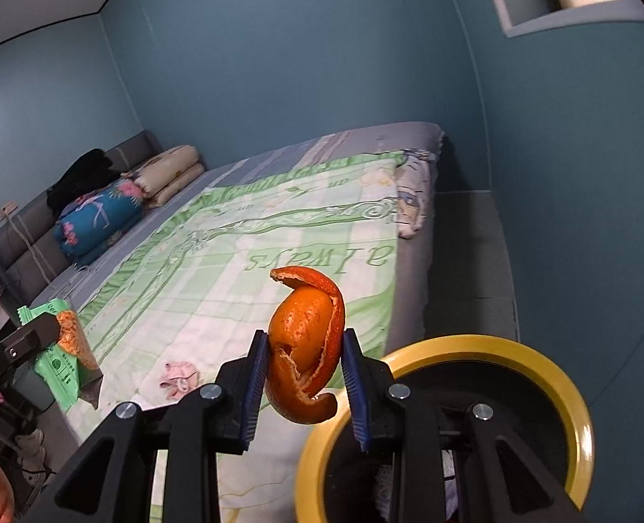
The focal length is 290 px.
1. What is the depth value of the surface at 405,268? Measure in metres. Reply in plain English.
Measured from the camera, the surface at 405,268 is 0.52 meters away.
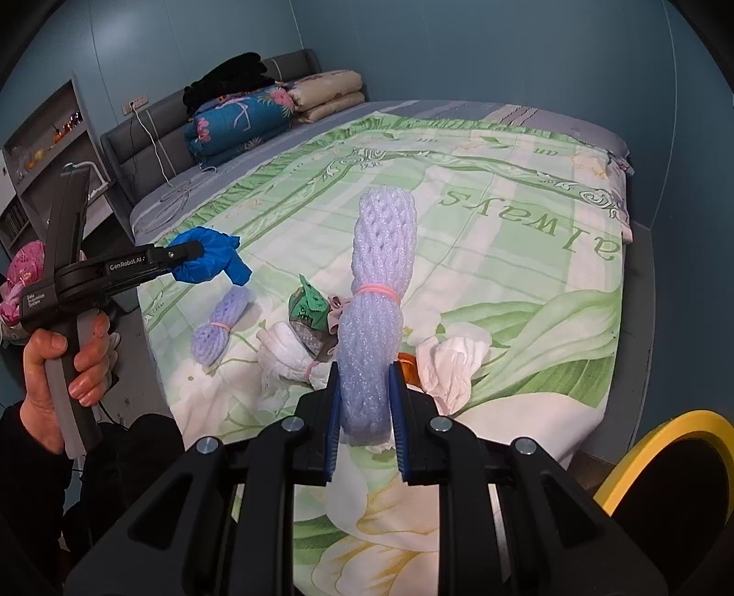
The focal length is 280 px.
2. What is the depth value of the surface at 228,283? Measure in metres. Reply in plain English.
Measured from the camera, the surface at 228,283 is 0.46 meters away.
